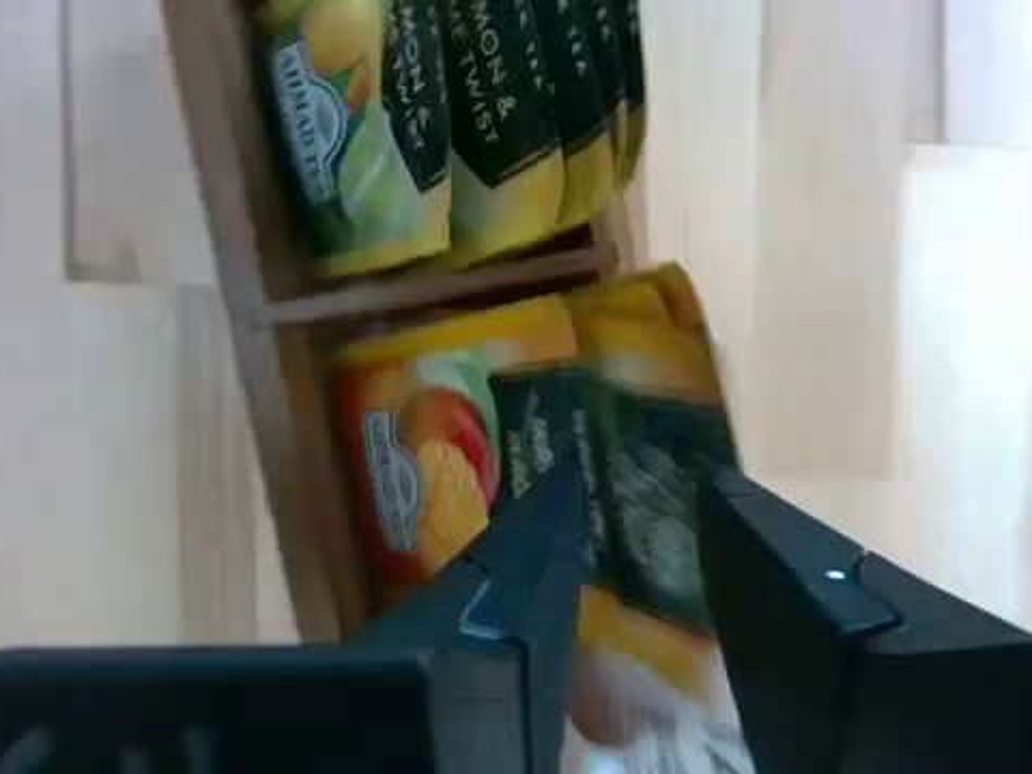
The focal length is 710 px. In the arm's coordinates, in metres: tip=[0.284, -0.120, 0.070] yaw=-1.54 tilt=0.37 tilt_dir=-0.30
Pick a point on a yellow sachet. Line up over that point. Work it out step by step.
Yellow sachet: at (643, 484)
Spot straight below the gripper: (650, 503)
Offset right in the picture ≈ 0.000 m
Offset up in the picture ≈ 0.002 m
Picture right, in the arm's axes = (cos(yaw), sin(yaw)) = (cos(-1.54), sin(-1.54)) = (0.031, -1.000)
Picture up, in the arm's axes = (-sin(yaw), cos(yaw)) = (1.000, 0.031)
Move = offset right * picture right + offset up * picture up = 0.000 * (0.031, -1.000) + 0.002 * (1.000, 0.031) = (0.002, 0.000) m
Goal = tip + move = (0.284, -0.120) + (0.002, 0.000) = (0.286, -0.120) m
Distance to move = sqrt(0.002^2 + 0.000^2) = 0.002 m
Lined up to begin with (within 0.02 m)? 0.002 < 0.02, so yes
